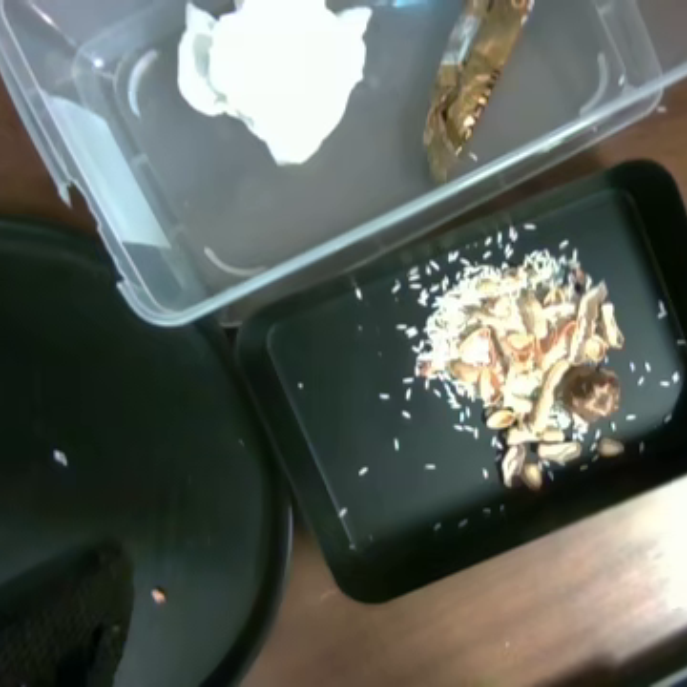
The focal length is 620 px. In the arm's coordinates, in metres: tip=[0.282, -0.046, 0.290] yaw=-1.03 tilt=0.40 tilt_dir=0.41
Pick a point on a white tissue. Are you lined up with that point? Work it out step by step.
White tissue: pixel (277, 67)
Going straight down, the gripper lands at: (399, 381)
Offset right in the picture ≈ -0.064 m
Offset up in the picture ≈ 0.168 m
Picture right, in the arm's axes = (cos(yaw), sin(yaw)) = (cos(-1.03), sin(-1.03)) = (0.515, -0.857)
Picture up, in the arm's axes = (-sin(yaw), cos(yaw)) = (0.857, 0.515)
Move = offset right · picture right + offset up · picture up = -0.064 · (0.515, -0.857) + 0.168 · (0.857, 0.515) = (0.111, 0.141) m
Target = tip + move = (0.282, -0.046) + (0.111, 0.141) = (0.393, 0.095) m
Length of the move = √(0.111² + 0.141²) = 0.179 m
Lined up (within 0.02 m)? 0.179 ≥ 0.02, so no
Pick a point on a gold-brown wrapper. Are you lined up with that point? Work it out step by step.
Gold-brown wrapper: pixel (476, 86)
Going straight down, the gripper lands at: (399, 381)
Offset right in the picture ≈ 0.043 m
Offset up in the picture ≈ 0.173 m
Picture right, in the arm's axes = (cos(yaw), sin(yaw)) = (cos(-1.03), sin(-1.03)) = (0.515, -0.857)
Picture up, in the arm's axes = (-sin(yaw), cos(yaw)) = (0.857, 0.515)
Move = offset right · picture right + offset up · picture up = 0.043 · (0.515, -0.857) + 0.173 · (0.857, 0.515) = (0.170, 0.052) m
Target = tip + move = (0.282, -0.046) + (0.170, 0.052) = (0.452, 0.006) m
Length of the move = √(0.170² + 0.052²) = 0.178 m
Lined up (within 0.02 m)? 0.178 ≥ 0.02, so no
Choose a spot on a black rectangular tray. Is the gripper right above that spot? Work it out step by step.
Black rectangular tray: pixel (686, 430)
Going straight down, the gripper lands at: (399, 381)
Offset right in the picture ≈ 0.187 m
Offset up in the picture ≈ -0.032 m
Picture right, in the arm's axes = (cos(yaw), sin(yaw)) = (cos(-1.03), sin(-1.03)) = (0.515, -0.857)
Picture up, in the arm's axes = (-sin(yaw), cos(yaw)) = (0.857, 0.515)
Move = offset right · picture right + offset up · picture up = 0.187 · (0.515, -0.857) + (-0.032) · (0.857, 0.515) = (0.069, -0.177) m
Target = tip + move = (0.282, -0.046) + (0.069, -0.177) = (0.351, -0.223) m
Length of the move = √(0.069² + (-0.177)²) = 0.190 m
Lined up (within 0.02 m)? 0.190 ≥ 0.02, so no
